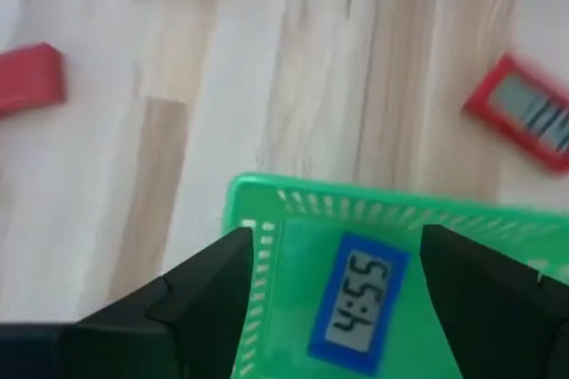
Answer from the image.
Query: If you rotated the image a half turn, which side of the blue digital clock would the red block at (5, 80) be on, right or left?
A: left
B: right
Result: B: right
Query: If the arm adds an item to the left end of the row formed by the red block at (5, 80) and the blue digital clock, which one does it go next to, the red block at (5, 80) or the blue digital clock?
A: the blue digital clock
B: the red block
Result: B: the red block
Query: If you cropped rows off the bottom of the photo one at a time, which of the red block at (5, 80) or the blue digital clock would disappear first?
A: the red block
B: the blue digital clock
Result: B: the blue digital clock
